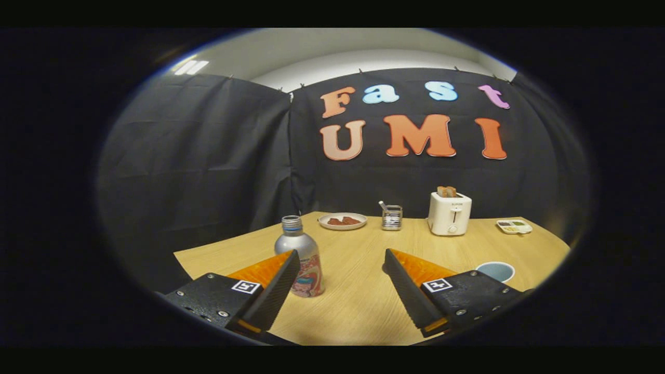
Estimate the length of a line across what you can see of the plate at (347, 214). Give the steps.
Actual size ~ 22.1 cm
Edge pixels: (318, 221), (366, 221)
Size in the image = 366 - 318 = 48 px
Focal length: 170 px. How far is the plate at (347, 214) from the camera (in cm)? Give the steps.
Depth = focal length * actual size / size in the image = 170 * 22.1 / 48 = 78.3 cm
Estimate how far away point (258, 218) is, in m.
1.237
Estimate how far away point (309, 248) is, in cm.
24.0
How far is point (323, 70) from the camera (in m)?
1.157
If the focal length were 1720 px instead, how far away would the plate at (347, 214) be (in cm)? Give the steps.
Depth = focal length * actual size / size in the image = 1720 * 22.1 / 48 = 791.9 cm
